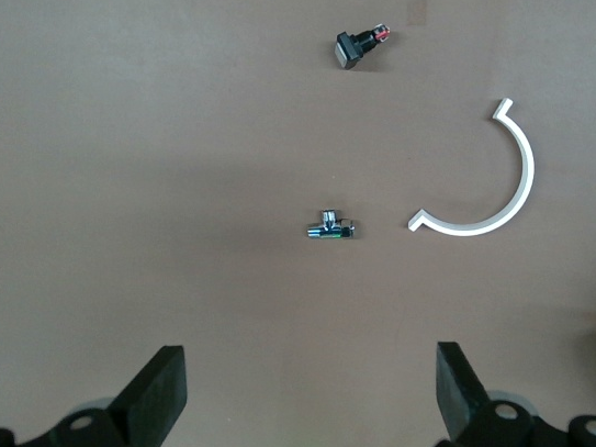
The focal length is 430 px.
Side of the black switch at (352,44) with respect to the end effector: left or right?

right

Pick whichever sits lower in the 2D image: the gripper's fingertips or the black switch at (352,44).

the gripper's fingertips

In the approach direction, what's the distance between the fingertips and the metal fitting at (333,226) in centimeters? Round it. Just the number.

39

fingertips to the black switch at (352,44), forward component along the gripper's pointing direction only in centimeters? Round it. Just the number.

33

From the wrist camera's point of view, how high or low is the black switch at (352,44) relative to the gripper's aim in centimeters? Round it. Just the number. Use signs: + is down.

-20

